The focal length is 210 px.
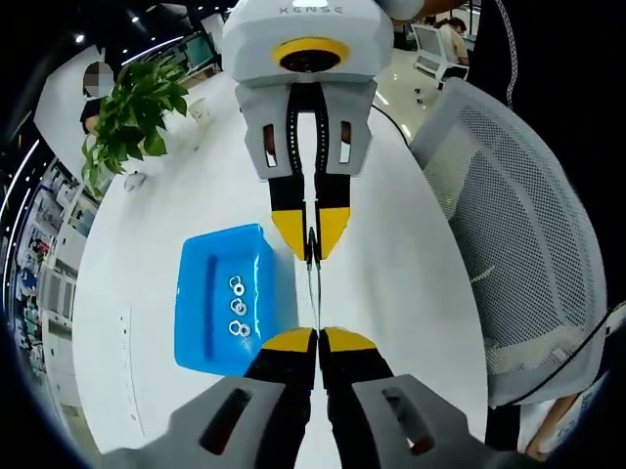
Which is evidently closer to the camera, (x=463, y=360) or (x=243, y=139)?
(x=463, y=360)

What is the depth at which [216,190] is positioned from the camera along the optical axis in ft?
1.171

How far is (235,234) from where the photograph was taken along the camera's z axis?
235mm

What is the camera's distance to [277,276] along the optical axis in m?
0.255

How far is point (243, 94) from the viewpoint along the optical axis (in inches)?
3.81

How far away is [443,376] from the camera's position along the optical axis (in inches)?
6.25

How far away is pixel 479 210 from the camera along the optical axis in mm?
250

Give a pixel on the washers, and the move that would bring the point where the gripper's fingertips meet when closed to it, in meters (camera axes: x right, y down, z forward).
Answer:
(238,307), offset (-0.103, 0.033, 0.122)

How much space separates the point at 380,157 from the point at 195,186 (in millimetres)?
376

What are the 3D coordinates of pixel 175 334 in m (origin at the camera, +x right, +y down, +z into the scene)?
(-0.166, 0.117, 0.180)

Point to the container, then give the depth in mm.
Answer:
[211, 294], 253 mm

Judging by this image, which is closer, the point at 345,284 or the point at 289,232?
the point at 289,232

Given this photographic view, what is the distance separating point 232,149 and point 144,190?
331 mm

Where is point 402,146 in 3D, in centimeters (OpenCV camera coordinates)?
(15.5, -16.2, 32.7)

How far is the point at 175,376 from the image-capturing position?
0.200m

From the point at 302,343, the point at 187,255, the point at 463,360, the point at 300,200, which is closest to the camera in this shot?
the point at 302,343

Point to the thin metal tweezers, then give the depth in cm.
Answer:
[313,294], 23.5 cm

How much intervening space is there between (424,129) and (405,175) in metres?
0.095

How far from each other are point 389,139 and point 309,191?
18.9 centimetres

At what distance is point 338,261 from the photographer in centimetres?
25.0
